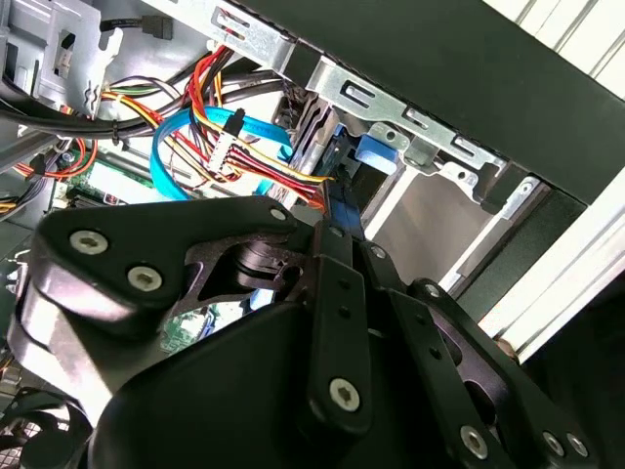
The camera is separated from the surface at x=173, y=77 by 28.4 centimetres.
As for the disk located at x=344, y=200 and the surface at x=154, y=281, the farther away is the disk located at x=344, y=200.
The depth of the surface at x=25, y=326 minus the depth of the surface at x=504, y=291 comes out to -10.2 centimetres.
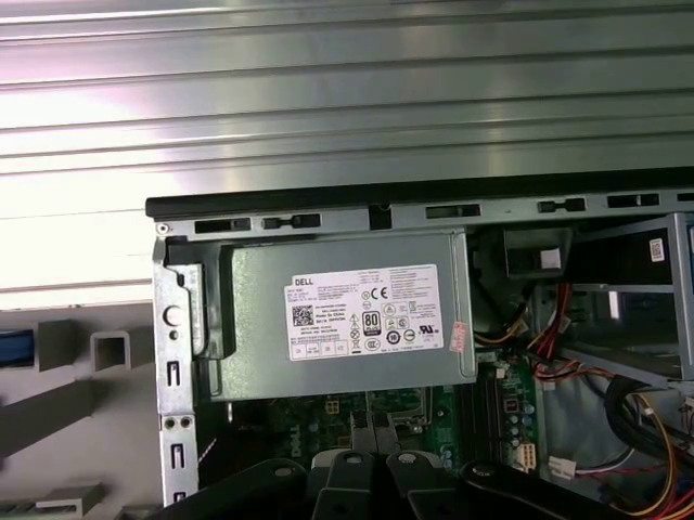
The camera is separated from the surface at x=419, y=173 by 38.2 centimetres.
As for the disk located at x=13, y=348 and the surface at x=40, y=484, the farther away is the surface at x=40, y=484.
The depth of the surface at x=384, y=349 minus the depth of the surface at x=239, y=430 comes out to -7.0 centimetres.
